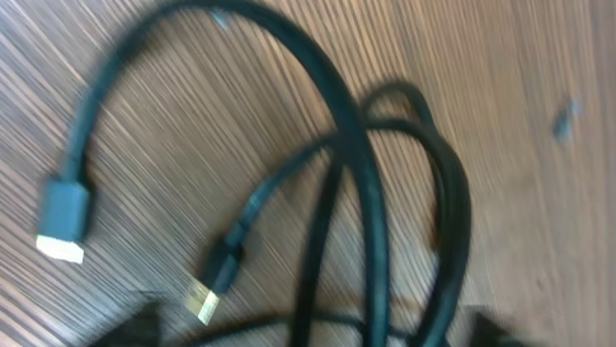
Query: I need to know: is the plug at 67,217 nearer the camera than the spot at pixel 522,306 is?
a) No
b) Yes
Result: b)
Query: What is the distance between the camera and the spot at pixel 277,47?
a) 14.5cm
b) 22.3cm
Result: a)
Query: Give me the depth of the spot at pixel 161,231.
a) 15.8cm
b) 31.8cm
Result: a)
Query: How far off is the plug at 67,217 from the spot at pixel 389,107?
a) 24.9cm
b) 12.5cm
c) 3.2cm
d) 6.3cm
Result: b)
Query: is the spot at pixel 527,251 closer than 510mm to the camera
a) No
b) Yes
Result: b)
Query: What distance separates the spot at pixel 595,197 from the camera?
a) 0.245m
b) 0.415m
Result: a)
